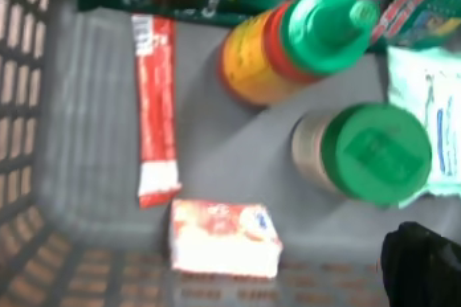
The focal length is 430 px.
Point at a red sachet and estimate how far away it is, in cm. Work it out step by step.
Position in the image: (156, 107)
Edge pixels: (154, 15), (160, 205)
Apparent span = sqrt((160 - 154)^2 + (205 - 15)^2) = 190 px
Actual span ≈ 14.7 cm
Depth = focal length * actual span / apparent span = 430 * 14.7 / 190 = 33.3 cm
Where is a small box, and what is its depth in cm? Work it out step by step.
Position in the image: (223, 237)
Edge pixels: (169, 235), (280, 242)
Apparent span = sqrt((280 - 169)^2 + (242 - 235)^2) = 111 px
Actual span ≈ 7.5 cm
Depth = focal length * actual span / apparent span = 430 * 7.5 / 111 = 29.1 cm
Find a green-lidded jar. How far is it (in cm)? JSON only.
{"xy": [366, 154], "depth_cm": 26.8}
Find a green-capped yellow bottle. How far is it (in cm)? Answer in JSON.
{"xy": [293, 48], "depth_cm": 19.8}
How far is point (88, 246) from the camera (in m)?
0.31
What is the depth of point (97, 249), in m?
0.31
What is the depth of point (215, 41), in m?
0.35
